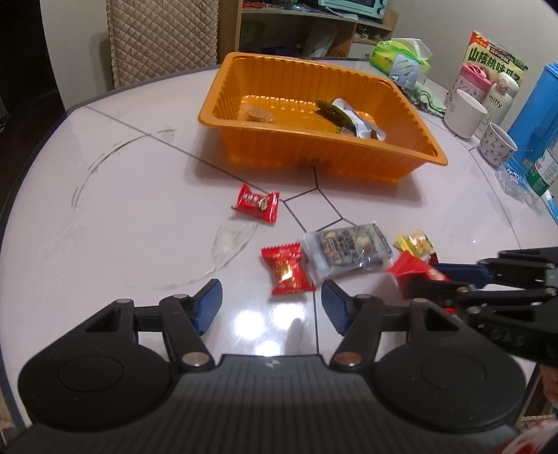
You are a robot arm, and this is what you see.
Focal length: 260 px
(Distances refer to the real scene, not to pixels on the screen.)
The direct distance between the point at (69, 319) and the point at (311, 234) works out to 23.0 centimeters.
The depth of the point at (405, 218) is 27.8 centimeters.
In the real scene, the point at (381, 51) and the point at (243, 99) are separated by 46.7 centimeters, point to point.
